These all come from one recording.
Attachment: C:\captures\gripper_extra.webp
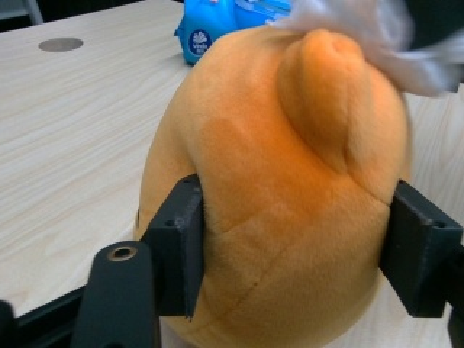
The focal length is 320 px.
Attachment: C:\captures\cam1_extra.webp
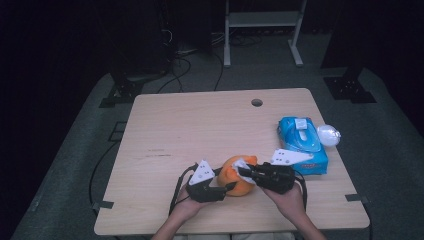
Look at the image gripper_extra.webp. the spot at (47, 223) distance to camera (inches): 8.0
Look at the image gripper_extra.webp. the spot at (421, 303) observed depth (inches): 2.8
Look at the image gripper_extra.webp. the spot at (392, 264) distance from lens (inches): 3.2
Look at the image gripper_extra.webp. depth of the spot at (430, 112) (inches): 12.4
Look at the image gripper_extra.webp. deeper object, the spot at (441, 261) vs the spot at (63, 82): spot at (63, 82)
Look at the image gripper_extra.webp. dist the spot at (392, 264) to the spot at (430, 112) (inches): 11.8
